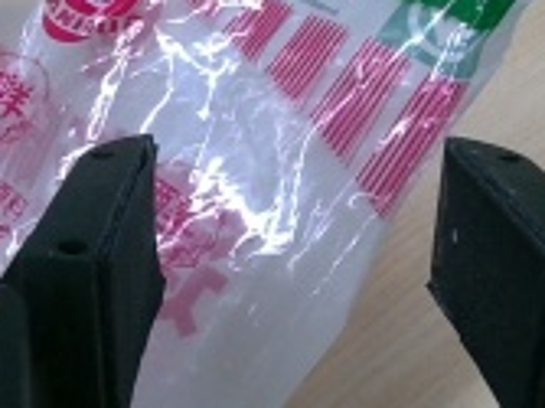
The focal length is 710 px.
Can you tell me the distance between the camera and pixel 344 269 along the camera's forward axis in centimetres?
11.9

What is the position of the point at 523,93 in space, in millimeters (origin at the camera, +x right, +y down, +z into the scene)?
(64, -28, 182)

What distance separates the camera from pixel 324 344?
119 millimetres

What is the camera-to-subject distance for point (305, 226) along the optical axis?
11.9cm

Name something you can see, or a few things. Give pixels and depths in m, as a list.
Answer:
- bag [27, 86]: 0.134 m

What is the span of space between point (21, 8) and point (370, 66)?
7.0 cm

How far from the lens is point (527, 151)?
0.566 ft

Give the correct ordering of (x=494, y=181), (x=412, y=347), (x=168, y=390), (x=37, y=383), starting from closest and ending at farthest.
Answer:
(x=37, y=383)
(x=494, y=181)
(x=168, y=390)
(x=412, y=347)

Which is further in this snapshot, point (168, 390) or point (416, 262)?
point (416, 262)

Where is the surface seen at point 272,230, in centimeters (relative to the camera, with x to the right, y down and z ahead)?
(0.0, 0.4, 11.9)

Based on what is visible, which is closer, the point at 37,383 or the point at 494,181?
the point at 37,383

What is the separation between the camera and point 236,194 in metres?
0.121

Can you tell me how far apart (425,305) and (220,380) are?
0.182ft

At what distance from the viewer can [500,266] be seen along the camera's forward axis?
0.087 metres

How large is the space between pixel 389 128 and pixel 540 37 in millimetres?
95

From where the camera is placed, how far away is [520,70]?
0.609 ft

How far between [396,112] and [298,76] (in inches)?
0.74

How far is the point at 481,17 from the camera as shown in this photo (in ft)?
0.399
